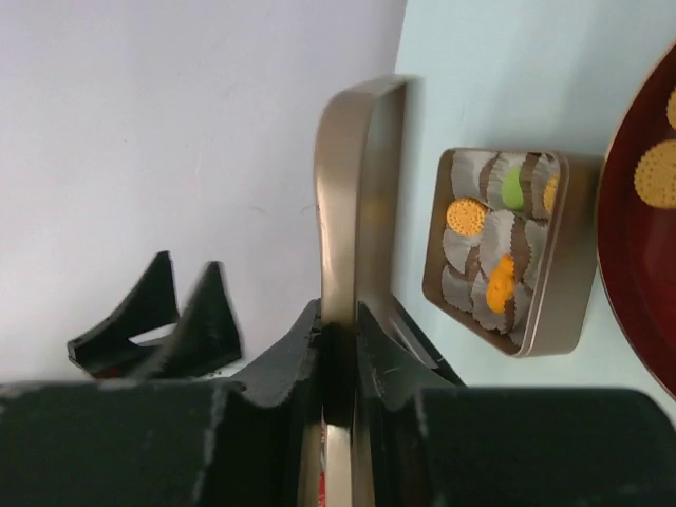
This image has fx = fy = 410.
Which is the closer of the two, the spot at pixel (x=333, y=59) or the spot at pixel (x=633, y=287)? The spot at pixel (x=633, y=287)
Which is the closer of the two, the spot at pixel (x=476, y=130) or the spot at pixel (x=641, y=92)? The spot at pixel (x=641, y=92)
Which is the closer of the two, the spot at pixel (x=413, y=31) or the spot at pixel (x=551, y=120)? The spot at pixel (x=551, y=120)
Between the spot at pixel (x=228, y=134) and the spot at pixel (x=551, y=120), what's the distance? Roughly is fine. 535 millimetres
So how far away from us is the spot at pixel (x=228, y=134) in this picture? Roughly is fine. 736 millimetres
